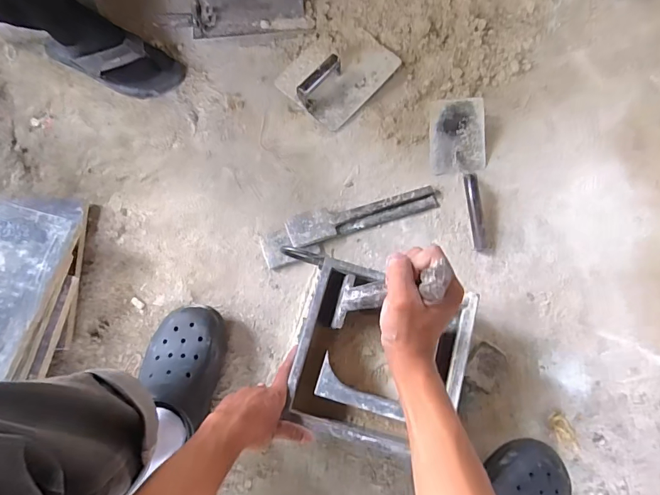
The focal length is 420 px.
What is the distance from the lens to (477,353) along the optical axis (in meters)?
0.699

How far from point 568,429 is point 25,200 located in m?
1.000

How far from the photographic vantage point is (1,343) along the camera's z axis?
0.598 metres

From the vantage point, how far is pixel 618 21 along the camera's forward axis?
0.977 metres

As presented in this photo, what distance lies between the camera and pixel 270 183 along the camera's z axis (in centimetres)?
78.8

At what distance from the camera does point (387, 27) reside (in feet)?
2.790

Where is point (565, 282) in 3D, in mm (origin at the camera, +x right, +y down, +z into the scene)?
(410, 62, 735)

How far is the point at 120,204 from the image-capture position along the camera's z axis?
757mm

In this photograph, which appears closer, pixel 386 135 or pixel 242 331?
pixel 242 331

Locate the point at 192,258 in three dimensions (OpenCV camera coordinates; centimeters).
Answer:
(-23.9, 1.9, 73.5)

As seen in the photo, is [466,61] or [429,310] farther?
[466,61]

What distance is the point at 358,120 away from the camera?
0.830 meters

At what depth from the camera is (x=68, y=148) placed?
79.4 cm

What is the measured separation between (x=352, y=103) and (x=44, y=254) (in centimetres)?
59.5

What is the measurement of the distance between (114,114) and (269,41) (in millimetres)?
346

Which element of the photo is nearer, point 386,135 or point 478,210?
point 478,210

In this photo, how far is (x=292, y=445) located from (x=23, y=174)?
0.682 meters

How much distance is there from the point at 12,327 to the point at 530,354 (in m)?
0.802

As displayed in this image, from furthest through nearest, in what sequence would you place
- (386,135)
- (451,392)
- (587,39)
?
(587,39), (386,135), (451,392)

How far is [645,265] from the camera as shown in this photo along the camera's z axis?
741 millimetres

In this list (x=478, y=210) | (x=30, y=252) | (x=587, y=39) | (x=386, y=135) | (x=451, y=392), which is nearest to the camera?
(x=451, y=392)

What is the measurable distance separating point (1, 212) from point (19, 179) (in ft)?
0.466

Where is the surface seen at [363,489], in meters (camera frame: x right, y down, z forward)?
(0.052, 0.373, 0.650)
